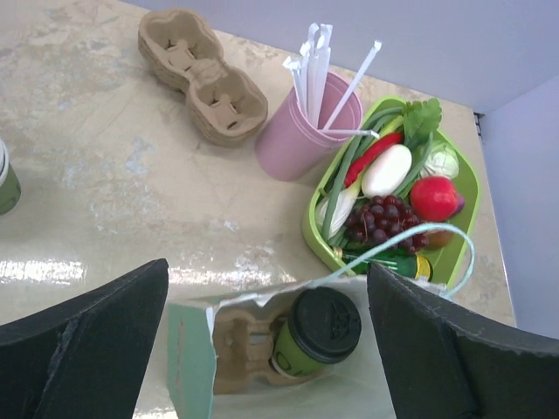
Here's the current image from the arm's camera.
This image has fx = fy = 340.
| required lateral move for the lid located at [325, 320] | Right |
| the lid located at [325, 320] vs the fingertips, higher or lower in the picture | Lower |
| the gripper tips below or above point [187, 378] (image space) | Above |
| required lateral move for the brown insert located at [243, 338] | Left |
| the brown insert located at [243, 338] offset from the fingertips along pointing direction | 9 cm |
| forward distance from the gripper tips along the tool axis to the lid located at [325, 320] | 9 cm |
